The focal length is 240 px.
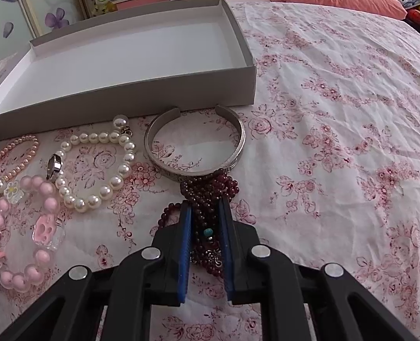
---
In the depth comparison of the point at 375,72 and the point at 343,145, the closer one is the point at 343,145.
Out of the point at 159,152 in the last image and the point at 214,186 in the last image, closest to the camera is the point at 214,186 in the last image.
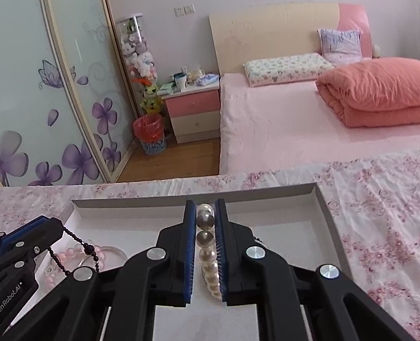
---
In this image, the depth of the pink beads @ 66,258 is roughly 24.5cm.
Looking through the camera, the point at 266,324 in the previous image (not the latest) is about 5.3cm away.
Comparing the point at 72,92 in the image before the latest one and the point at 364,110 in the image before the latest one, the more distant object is the point at 72,92 in the image before the latest one.
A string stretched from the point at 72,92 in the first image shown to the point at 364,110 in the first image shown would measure 28.1cm.
